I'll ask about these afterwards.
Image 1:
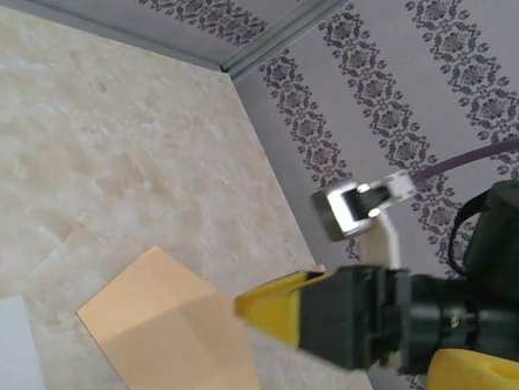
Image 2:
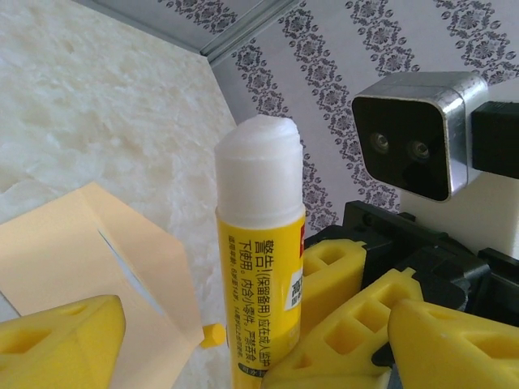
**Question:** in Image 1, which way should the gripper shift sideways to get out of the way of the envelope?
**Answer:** right

